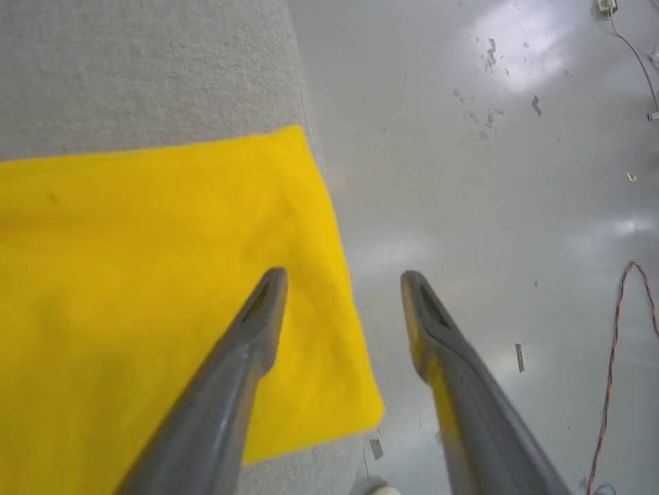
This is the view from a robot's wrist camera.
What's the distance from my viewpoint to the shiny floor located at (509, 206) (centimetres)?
I'd say 55.1 centimetres.
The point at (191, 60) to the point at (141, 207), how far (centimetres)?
Approximately 7.6 centimetres.
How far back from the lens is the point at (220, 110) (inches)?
Its depth is about 6.4 inches.
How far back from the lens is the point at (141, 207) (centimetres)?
The point at (141, 207) sits about 12.9 centimetres away.
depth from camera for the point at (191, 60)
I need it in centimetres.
Around 15.5 centimetres.
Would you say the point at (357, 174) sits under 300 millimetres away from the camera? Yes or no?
no
